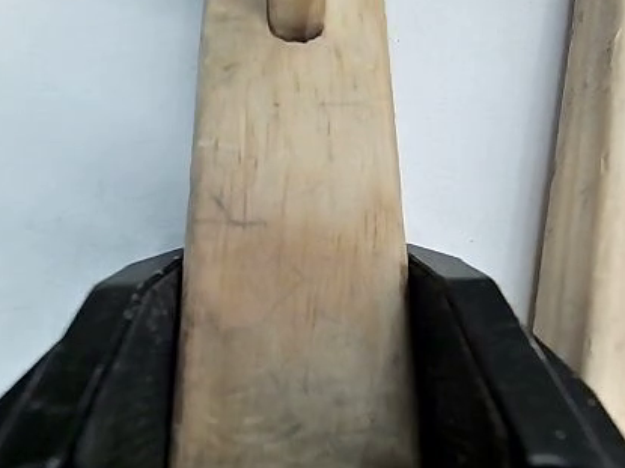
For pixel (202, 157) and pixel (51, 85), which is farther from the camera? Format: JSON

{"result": "pixel (51, 85)"}

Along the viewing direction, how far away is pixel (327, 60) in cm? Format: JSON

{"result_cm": 9.5}

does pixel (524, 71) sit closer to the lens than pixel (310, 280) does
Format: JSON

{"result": false}

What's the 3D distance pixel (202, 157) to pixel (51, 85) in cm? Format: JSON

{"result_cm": 5.8}

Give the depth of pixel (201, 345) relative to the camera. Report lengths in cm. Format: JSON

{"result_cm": 7.4}

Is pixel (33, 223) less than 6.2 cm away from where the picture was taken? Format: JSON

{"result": false}

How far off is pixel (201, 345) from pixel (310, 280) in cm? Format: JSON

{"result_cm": 2.1}

